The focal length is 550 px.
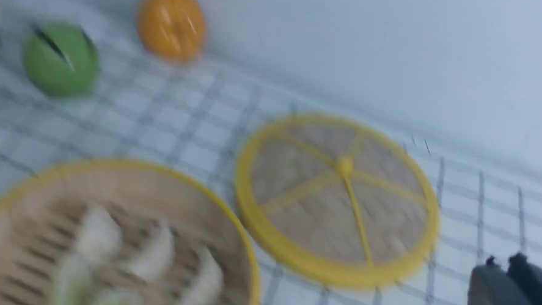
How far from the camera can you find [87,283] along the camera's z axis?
43.4cm

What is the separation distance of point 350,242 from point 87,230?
23.3 centimetres

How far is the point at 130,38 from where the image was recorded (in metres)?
0.723

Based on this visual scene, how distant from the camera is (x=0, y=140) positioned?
57.1 cm

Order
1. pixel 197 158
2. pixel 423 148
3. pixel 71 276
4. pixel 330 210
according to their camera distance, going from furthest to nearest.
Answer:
pixel 423 148 > pixel 197 158 > pixel 330 210 > pixel 71 276

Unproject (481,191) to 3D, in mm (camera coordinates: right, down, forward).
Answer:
(248, 46, 644)

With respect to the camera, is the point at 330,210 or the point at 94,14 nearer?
the point at 330,210

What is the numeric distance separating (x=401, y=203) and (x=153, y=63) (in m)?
0.351

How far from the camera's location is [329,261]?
19.47 inches

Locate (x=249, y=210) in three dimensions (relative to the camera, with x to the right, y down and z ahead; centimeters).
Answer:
(-2.1, 5.5, 52.2)

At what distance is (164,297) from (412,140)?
1.239ft

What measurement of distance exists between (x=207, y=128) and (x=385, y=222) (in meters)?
0.231

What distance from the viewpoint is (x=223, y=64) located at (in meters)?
0.724

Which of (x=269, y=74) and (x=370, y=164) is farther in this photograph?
(x=269, y=74)

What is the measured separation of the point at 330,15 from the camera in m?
0.627

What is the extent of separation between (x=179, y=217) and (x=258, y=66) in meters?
0.274

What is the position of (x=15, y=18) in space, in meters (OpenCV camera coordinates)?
(-0.308, -0.161, 0.690)

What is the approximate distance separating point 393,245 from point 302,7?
0.288 m

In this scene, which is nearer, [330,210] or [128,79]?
[330,210]

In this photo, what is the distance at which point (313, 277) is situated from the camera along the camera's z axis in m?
0.518

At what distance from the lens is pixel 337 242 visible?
1.678ft

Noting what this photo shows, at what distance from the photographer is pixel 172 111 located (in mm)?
648

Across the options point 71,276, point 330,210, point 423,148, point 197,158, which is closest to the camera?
point 71,276
